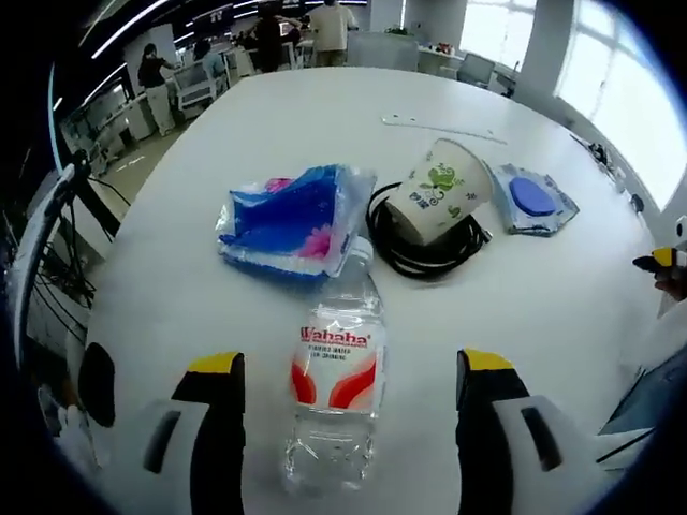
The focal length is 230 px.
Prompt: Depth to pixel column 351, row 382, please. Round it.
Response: Approximately 0.10 m.

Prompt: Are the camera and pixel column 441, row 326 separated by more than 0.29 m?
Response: Nope.

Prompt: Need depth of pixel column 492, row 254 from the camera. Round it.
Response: Approximately 0.21 m.

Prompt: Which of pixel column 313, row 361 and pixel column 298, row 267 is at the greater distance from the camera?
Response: Pixel column 298, row 267.

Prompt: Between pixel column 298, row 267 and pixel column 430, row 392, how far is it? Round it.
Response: Approximately 0.13 m.

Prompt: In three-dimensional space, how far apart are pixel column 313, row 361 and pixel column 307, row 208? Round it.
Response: Approximately 0.10 m.

